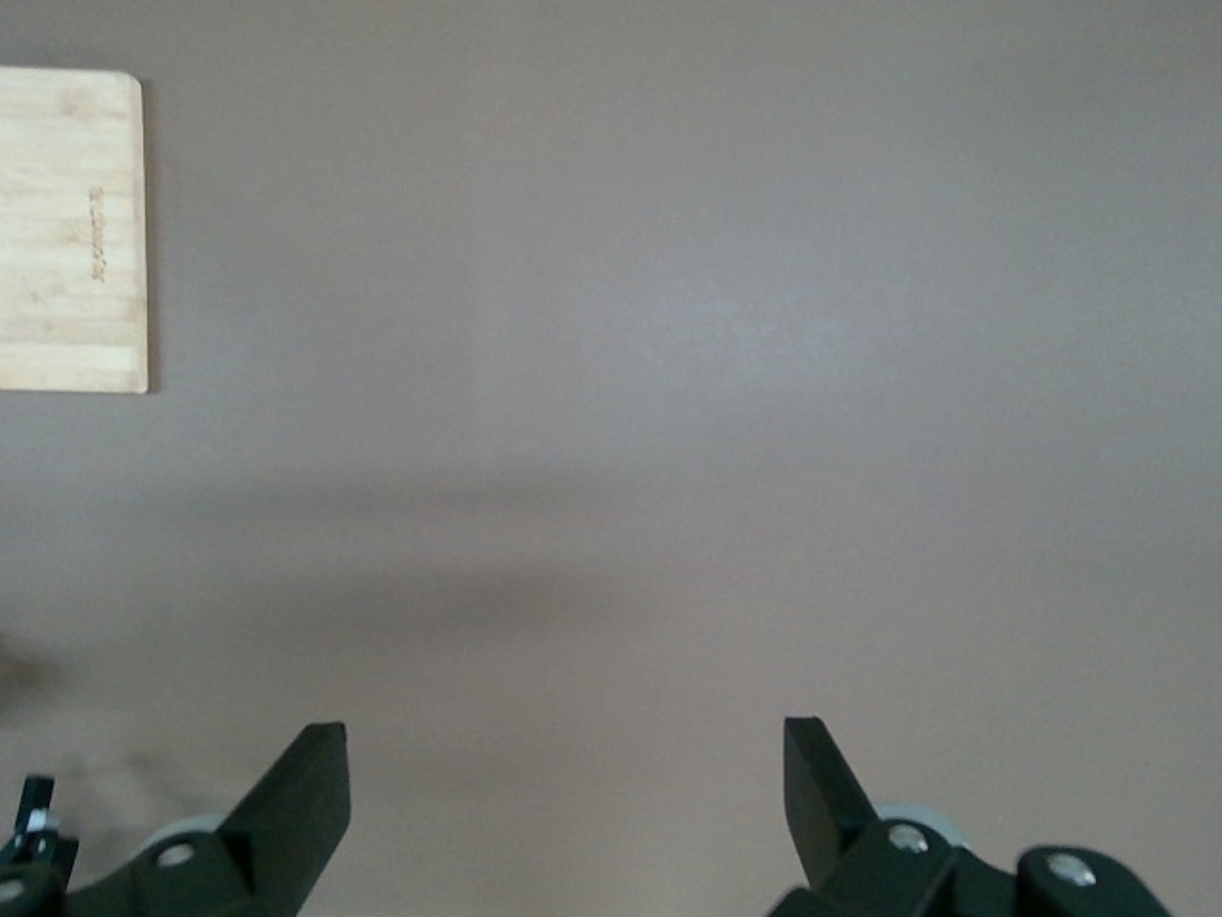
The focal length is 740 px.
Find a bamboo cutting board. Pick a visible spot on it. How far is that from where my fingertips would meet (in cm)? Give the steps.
Where the fingertips would meet: at (567, 730), depth ≈ 16.4 cm
Bamboo cutting board: at (67, 230), depth ≈ 55.8 cm
Forward = object depth - fingertip depth = 55.8 - 16.4 = 39.4 cm
Right of the fingertips ≈ -40.7 cm
Down from the fingertips ≈ -23.6 cm
Straight-line distance = √(forward² + right² + down²) = √(39.4² + (-40.7)² + (-23.6)²) = 61.4 cm
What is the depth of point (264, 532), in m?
0.592
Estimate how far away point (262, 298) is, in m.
0.575
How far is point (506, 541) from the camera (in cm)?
59.3
